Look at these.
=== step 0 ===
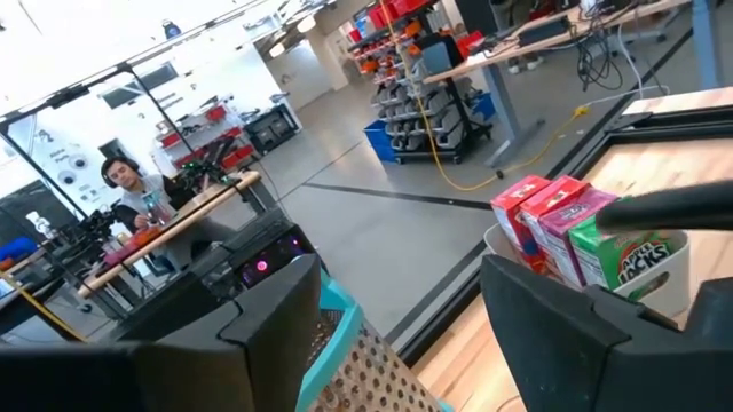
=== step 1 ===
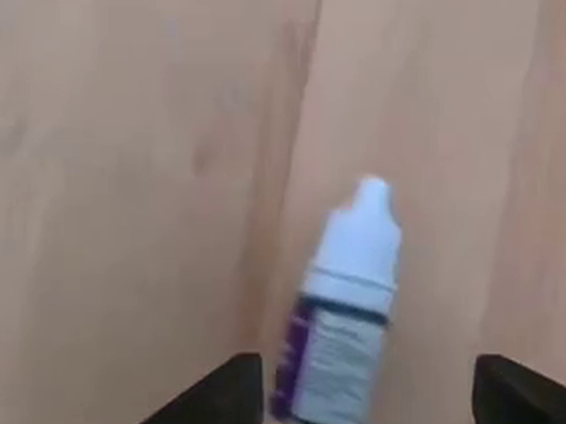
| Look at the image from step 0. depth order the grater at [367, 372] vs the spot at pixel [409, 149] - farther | spot at pixel [409, 149] |
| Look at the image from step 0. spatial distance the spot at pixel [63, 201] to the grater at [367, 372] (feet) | 12 |
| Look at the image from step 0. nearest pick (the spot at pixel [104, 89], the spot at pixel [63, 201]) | spot at pixel [63, 201] |
